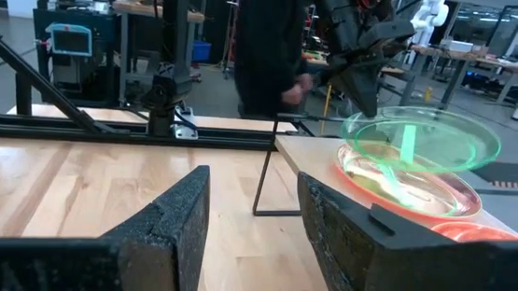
Is the green plate near (397,142) closer to the image's left edge than to its right edge?
no
Which way should a virtual pan shift the view, left or right, so that the green plate near (397,142) drifts toward the edge?
left
